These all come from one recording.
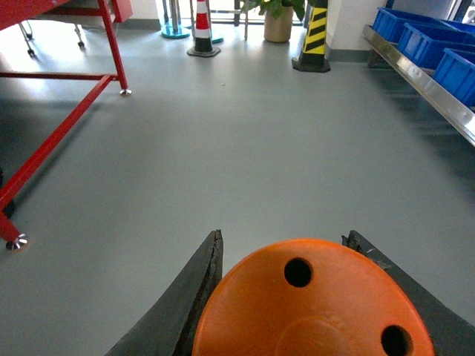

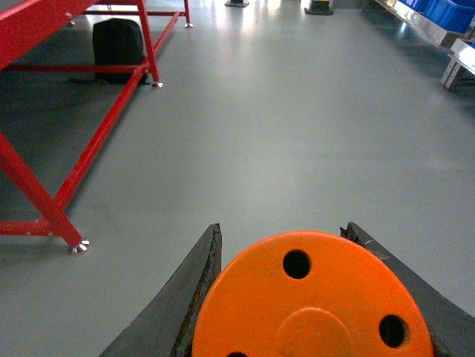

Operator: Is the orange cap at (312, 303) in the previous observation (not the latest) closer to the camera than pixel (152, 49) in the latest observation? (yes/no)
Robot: Yes.
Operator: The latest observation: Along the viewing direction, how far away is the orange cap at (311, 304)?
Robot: 0.06 m.
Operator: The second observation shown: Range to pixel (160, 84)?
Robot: 2.16 m.
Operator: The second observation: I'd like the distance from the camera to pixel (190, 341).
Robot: 0.06 m.
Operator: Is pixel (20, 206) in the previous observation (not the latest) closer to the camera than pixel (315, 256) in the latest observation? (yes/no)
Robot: No.
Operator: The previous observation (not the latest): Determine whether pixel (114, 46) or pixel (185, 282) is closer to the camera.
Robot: Pixel (185, 282).
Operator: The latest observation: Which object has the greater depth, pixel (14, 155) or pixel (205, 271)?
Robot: Pixel (14, 155).
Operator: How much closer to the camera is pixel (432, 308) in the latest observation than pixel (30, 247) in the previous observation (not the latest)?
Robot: 1.14 m.
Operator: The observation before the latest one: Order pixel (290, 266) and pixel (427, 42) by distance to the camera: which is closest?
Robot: Pixel (290, 266).
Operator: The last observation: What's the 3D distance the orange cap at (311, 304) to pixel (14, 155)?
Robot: 1.02 m.
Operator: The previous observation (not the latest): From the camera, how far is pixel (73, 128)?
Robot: 1.87 m.
